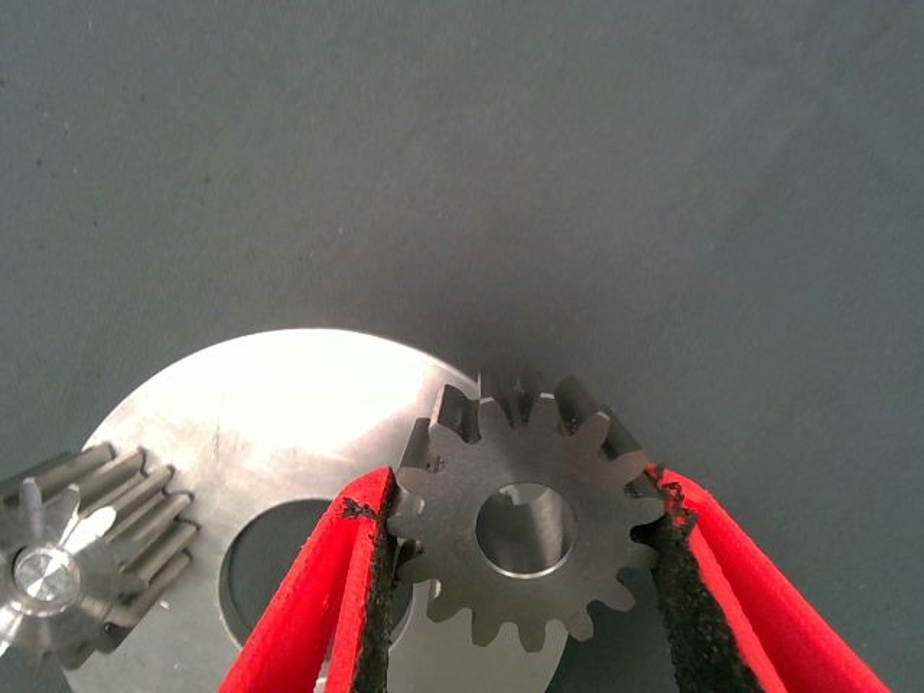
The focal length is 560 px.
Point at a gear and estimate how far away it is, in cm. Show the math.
Pixel: (553, 552)
Opposite edges: (401, 496), (638, 525)
Size in the image = √((638 - 401)² + (525 - 496)²) = 239 px
Physical size ≈ 3.5 cm
Depth = focal length × physical size / size in the image = 560 × 3.5 / 239 = 8.2 cm
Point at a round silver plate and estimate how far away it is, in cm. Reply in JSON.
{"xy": [267, 419], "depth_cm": 13.8}
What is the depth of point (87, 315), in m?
0.139
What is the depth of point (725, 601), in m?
0.066
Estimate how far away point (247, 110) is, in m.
0.138
